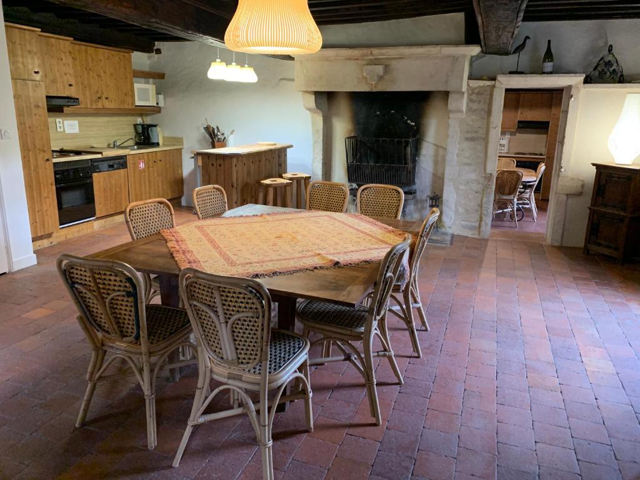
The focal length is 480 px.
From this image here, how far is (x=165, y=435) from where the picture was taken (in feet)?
7.04

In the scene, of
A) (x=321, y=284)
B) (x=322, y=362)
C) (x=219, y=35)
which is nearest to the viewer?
(x=321, y=284)

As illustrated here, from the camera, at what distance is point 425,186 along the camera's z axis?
572 cm

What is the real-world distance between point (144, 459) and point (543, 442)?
1.73 m

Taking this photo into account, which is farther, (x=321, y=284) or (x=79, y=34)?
(x=79, y=34)

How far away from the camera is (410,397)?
97.3 inches

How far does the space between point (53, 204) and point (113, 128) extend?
202cm

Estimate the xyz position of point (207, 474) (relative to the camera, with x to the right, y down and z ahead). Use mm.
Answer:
(-451, 935, 1917)

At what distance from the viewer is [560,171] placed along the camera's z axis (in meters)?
5.18

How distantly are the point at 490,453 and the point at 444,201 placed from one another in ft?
12.6

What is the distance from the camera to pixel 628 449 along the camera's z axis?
2.11m

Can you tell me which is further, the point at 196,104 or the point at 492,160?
the point at 196,104

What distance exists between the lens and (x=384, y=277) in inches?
81.5

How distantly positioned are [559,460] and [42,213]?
16.0 feet

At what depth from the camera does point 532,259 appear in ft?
15.9

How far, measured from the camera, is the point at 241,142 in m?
6.65

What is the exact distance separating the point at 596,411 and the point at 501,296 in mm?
1535

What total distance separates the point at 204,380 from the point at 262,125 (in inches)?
198

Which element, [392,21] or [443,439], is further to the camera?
[392,21]

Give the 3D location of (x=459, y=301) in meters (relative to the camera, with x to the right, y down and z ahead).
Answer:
(1.08, 0.48, 3.74)

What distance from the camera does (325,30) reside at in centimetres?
541

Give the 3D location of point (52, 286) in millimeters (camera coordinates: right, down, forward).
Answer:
(-2148, 374, 3859)

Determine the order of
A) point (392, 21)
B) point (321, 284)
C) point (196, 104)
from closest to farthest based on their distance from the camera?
point (321, 284) → point (392, 21) → point (196, 104)
